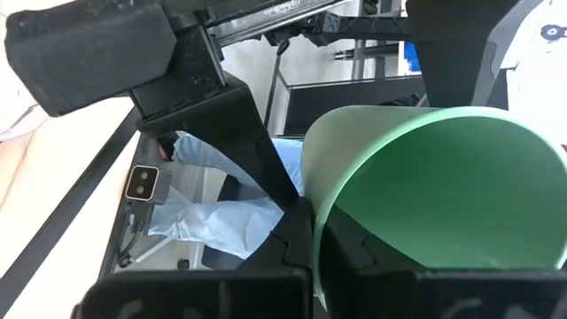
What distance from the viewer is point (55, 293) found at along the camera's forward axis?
0.288 meters

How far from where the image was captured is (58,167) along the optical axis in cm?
28.9

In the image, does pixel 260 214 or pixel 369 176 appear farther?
pixel 260 214

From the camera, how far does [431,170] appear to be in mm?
150

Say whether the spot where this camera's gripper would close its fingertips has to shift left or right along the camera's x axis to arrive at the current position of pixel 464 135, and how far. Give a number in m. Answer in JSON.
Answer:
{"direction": "right", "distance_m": 0.066}

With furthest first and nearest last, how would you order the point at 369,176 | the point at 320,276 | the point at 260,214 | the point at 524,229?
1. the point at 260,214
2. the point at 369,176
3. the point at 524,229
4. the point at 320,276

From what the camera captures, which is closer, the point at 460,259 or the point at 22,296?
the point at 460,259

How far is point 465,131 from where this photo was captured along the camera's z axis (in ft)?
0.392

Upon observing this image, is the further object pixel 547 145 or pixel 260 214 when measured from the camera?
pixel 260 214

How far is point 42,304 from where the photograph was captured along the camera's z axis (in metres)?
0.278

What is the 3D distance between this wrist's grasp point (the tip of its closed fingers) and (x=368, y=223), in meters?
0.064

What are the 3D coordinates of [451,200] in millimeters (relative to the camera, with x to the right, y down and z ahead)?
(82, 19, 141)

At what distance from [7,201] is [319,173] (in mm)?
300

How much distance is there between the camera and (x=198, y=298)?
3.6 cm

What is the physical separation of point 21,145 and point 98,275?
16.1 centimetres

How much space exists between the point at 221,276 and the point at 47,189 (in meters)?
0.333

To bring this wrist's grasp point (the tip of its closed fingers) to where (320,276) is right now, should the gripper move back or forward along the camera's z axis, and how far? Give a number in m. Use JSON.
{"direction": "back", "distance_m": 0.020}

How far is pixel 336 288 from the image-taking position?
0.240ft

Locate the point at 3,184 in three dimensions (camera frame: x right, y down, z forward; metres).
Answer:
(-0.248, 0.020, 0.250)

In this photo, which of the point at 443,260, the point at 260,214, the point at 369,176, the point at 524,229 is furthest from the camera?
the point at 260,214

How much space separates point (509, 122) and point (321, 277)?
0.265 feet

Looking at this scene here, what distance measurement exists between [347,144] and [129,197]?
1.106ft

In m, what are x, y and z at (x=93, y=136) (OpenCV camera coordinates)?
(-0.215, -0.029, 0.318)

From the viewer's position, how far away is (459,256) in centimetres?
12.8

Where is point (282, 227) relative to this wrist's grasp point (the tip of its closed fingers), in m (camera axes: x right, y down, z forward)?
(-0.011, -0.001, -0.031)

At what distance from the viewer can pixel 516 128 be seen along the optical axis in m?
0.097

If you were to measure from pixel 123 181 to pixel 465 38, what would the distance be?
1.204 ft
